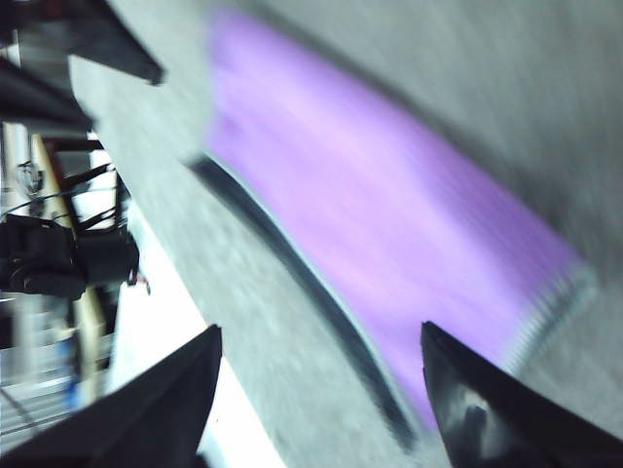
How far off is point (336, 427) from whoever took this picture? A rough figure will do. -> 0.26m
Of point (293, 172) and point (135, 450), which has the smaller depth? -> Point (135, 450)
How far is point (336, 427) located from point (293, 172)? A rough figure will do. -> 0.15m
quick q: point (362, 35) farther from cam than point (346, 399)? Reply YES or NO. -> NO
